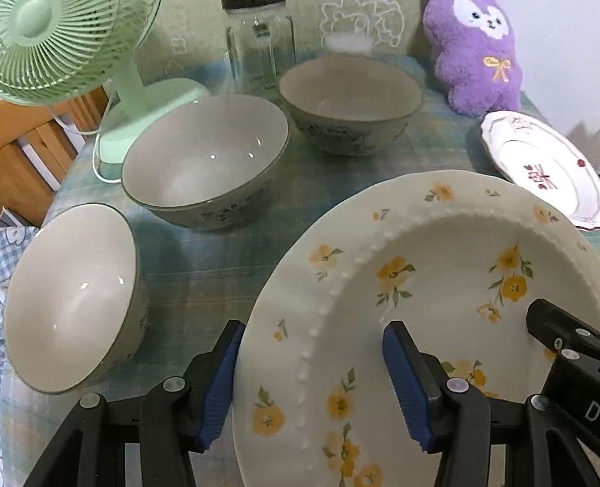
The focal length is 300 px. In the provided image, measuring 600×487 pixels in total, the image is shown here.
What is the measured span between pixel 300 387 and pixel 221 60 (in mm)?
467

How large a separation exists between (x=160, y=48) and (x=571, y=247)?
1.762 feet

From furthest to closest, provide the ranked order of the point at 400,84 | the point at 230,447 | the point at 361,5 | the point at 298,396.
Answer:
the point at 361,5 → the point at 400,84 → the point at 230,447 → the point at 298,396

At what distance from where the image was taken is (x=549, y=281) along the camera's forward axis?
11.4 cm

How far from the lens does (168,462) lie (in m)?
0.046

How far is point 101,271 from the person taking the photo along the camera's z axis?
18.0cm

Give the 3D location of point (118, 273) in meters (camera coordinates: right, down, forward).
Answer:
(-0.124, 0.020, 0.176)

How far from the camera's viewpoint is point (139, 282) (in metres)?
0.142

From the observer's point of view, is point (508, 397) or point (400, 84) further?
point (400, 84)

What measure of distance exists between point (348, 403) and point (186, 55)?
0.491 m

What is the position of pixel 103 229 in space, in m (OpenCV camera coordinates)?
(-0.129, -0.009, 0.166)

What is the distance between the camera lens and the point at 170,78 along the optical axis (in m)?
0.398

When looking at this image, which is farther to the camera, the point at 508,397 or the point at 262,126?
the point at 262,126

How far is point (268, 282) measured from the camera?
4.35 inches

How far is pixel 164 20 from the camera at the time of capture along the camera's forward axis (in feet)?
1.047

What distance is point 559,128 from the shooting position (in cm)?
46.1

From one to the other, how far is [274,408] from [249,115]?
208 millimetres

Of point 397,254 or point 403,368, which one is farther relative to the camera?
point 397,254

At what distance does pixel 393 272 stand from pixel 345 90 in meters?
0.217

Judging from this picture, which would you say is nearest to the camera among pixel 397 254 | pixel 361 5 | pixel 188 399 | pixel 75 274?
pixel 188 399

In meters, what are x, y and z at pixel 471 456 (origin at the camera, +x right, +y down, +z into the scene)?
(0.035, 0.045, 0.043)

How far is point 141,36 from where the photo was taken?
19.1 cm

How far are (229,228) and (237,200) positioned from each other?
0.210 feet
